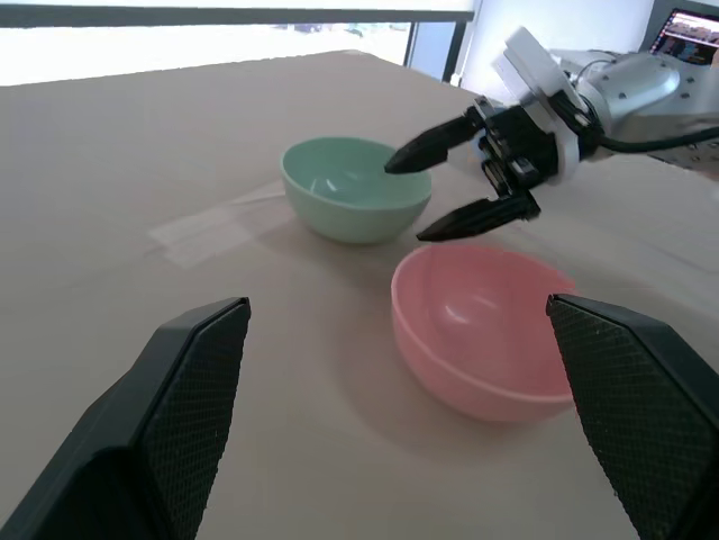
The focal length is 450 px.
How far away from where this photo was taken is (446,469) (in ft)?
0.740

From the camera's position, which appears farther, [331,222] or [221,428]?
[331,222]

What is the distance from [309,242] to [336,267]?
3.8 centimetres

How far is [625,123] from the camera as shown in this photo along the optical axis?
0.310 metres

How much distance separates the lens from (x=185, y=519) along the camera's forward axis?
0.067 metres

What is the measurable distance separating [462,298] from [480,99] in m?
0.146

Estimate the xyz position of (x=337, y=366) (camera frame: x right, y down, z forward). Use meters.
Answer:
(-0.013, 0.057, 0.268)

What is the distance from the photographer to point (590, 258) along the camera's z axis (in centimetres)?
40.9

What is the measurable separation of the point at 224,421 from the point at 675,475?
7.3cm

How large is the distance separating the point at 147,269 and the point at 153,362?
277 mm

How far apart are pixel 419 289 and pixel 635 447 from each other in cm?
23.3

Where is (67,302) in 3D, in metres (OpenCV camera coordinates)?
(-0.188, 0.020, 0.283)

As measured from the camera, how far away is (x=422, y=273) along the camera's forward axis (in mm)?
306

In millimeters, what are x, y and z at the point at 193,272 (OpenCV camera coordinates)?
(-120, 1, 321)

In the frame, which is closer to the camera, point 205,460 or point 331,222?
point 205,460

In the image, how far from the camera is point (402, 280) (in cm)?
28.5

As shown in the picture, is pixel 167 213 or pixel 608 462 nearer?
pixel 608 462

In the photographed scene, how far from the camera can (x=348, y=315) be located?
30.2 centimetres

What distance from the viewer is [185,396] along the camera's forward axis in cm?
6.8

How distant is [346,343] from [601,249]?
0.289 m

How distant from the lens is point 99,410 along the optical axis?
0.199 ft
